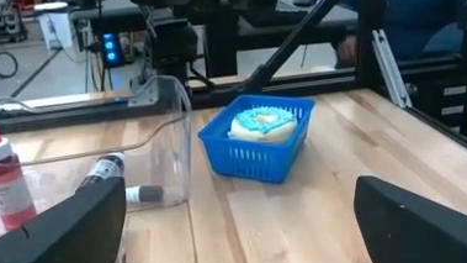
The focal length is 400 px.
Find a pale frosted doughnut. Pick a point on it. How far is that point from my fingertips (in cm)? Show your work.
Where the fingertips would meet: at (243, 191), depth ≈ 11.0 cm
Pale frosted doughnut: at (265, 124), depth ≈ 47.9 cm
Ahead = object depth − fingertip depth = 47.9 − 11.0 = 36.9 cm
Right of the fingertips ≈ 6.0 cm
Down from the fingertips ≈ -1.6 cm
Straight-line distance = √(ahead² + right² + down²) = √(36.9² + 6.0² + (-1.6)²) = 37.4 cm
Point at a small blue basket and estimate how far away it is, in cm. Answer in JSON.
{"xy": [259, 161], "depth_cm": 46.2}
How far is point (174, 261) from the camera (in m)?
0.367
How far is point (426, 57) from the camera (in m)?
0.810
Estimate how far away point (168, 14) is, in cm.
66.9
